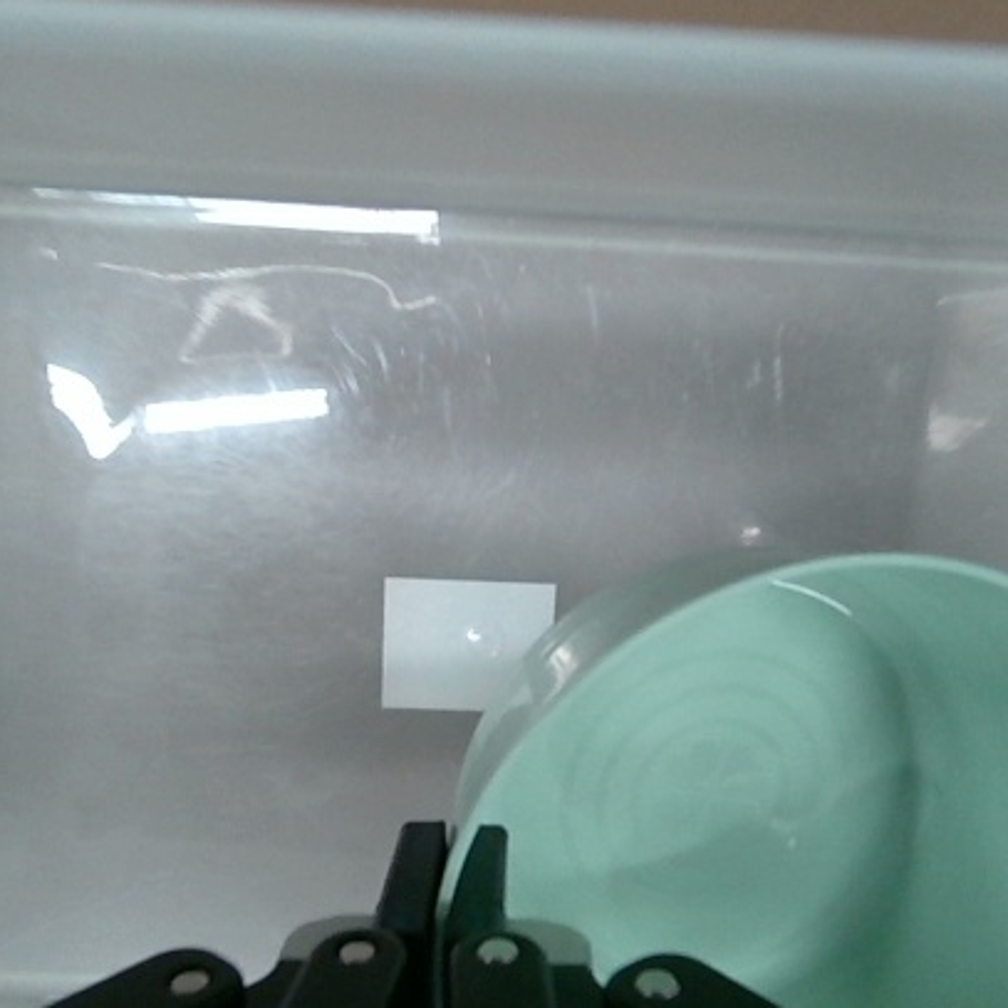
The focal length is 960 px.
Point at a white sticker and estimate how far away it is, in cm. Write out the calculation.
Pixel: (449, 642)
Endpoints: (465, 712), (470, 581)
Apparent span = sqrt((470 - 465)^2 + (712 - 581)^2) = 131 px
True span: about 3.6 cm
Distance from the camera = focal length * true span / apparent span = 960 * 3.6 / 131 = 26.4 cm
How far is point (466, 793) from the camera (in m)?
0.155
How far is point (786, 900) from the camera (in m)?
0.198
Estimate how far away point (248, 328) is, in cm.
23.8
